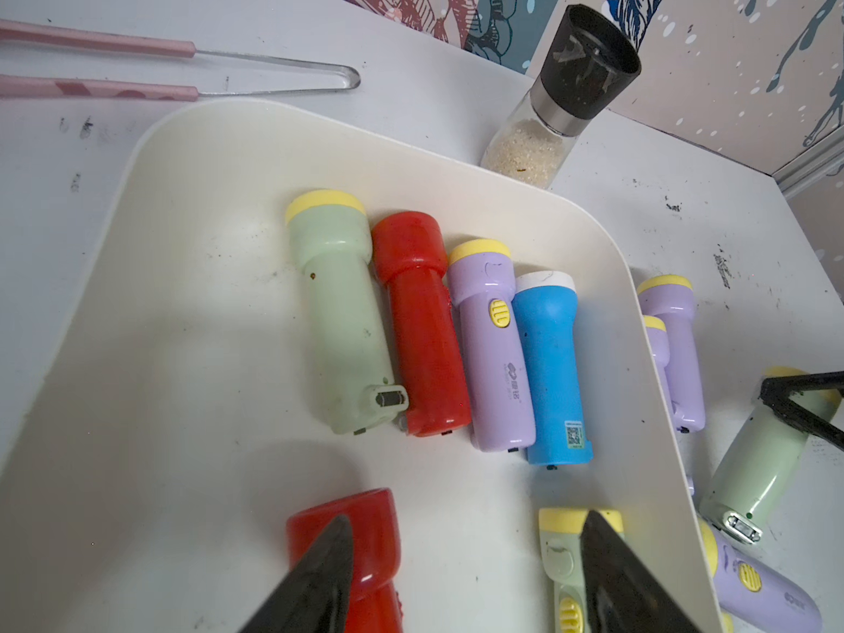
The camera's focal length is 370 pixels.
Query: If a printed copy of the photo were rotated by 180 degrees twice, where would the cream storage tray near <199, 339> be, right or left?
Result: Left
Query: Which way should a virtual pan shift the view, left or right, so that the cream storage tray near <199, 339> drifts toward the edge?
Result: Right
Query: Hand placement for shoving the row-end green flashlight near <340, 316> away from the gripper: right or left side of it, from the camera's view?
Result: Right
